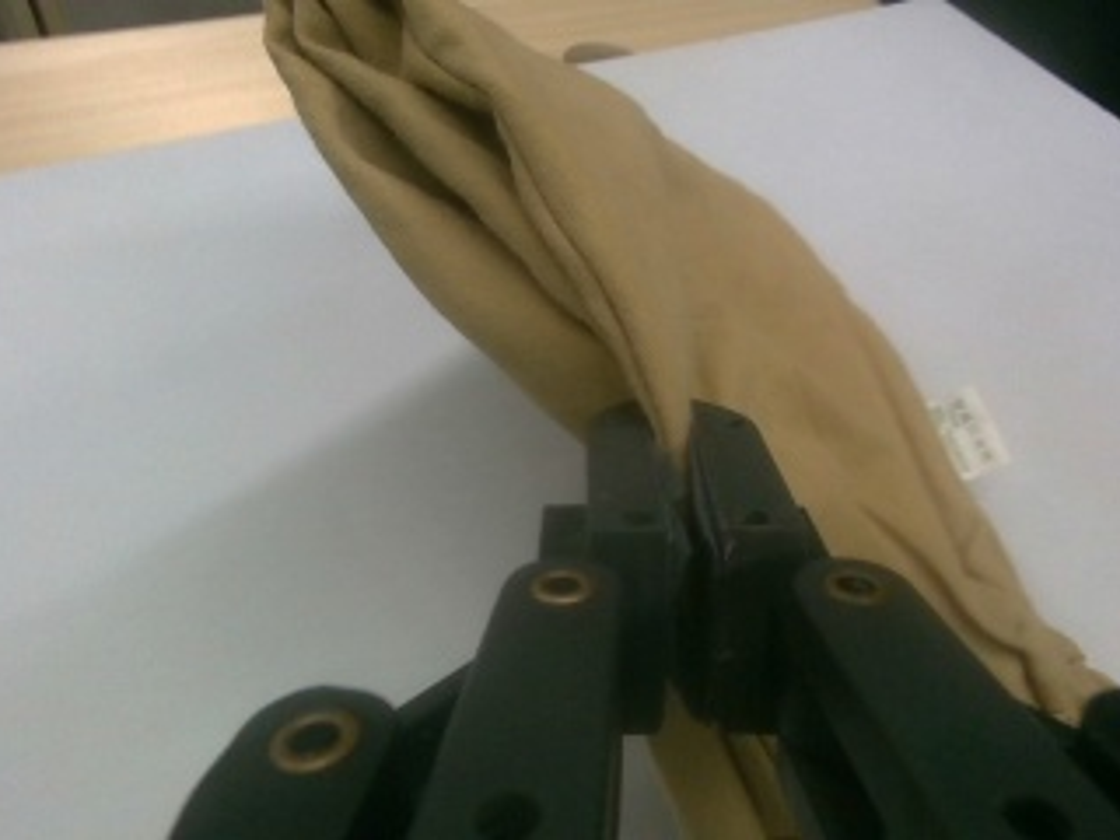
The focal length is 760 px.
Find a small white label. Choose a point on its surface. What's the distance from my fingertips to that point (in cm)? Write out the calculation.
Where the fingertips would meet: pixel (657, 470), depth ~ 11.4 cm
Small white label: pixel (967, 432), depth ~ 24.8 cm
Ahead = object depth - fingertip depth = 24.8 - 11.4 = 13.4 cm
Right of the fingertips ~ 11.3 cm
Down from the fingertips ~ -0.4 cm
Straight-line distance = sqrt(ahead**2 + right**2 + down**2) = sqrt(13.4**2 + 11.3**2 + (-0.4)**2) = 17.5 cm
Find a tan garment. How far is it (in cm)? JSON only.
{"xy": [638, 278], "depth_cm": 10.9}
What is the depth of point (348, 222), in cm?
23.5
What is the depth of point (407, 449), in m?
0.193
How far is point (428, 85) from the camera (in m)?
0.112
